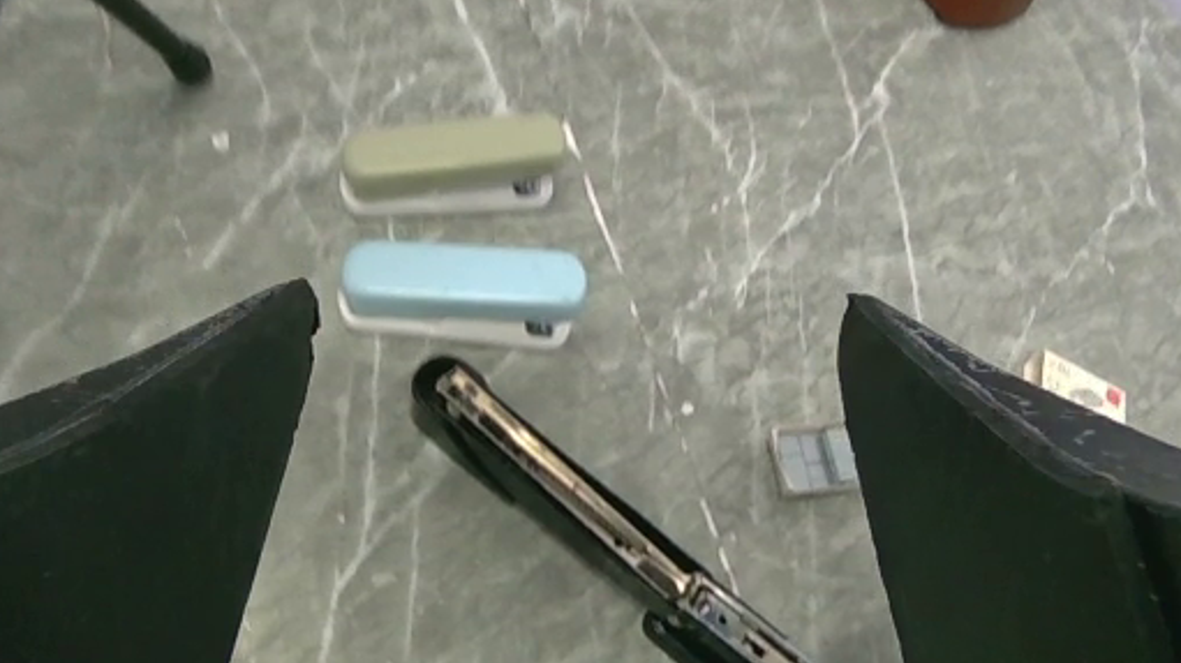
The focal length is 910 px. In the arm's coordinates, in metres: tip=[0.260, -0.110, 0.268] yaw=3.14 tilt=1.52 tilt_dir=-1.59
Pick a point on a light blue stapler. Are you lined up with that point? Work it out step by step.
Light blue stapler: pixel (435, 289)
Where the gripper would land if lowered straight down: (385, 622)
Offset right in the picture: about -0.003 m
Offset up in the picture: about 0.121 m
Picture right, in the arm's axes = (cos(yaw), sin(yaw)) = (cos(3.14), sin(3.14)) = (-1.000, 0.002)
Picture up, in the arm's axes = (-sin(yaw), cos(yaw)) = (-0.002, -1.000)
Move = offset right * picture right + offset up * picture up = -0.003 * (-1.000, 0.002) + 0.121 * (-0.002, -1.000) = (0.003, -0.121) m
Target = tip + move = (0.260, -0.110) + (0.003, -0.121) = (0.263, -0.231) m
Distance to move = sqrt(0.003^2 + (-0.121)^2) = 0.121 m
Lined up (within 0.02 m)? 0.121 >= 0.02, so no
